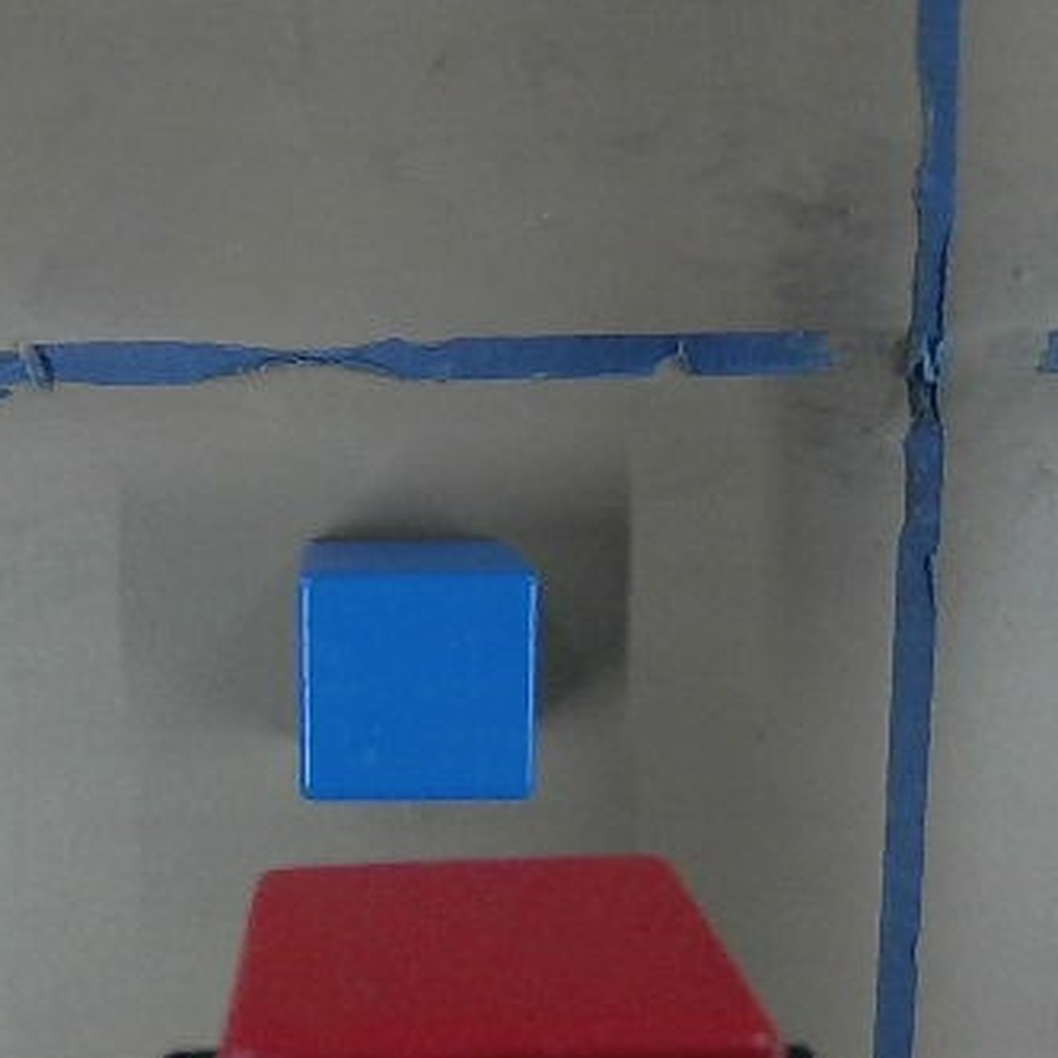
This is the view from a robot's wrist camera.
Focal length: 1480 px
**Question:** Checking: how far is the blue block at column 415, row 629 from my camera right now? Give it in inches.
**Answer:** It's about 11.9 in away.

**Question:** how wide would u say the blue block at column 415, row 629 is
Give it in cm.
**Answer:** Close to 4.8 cm.

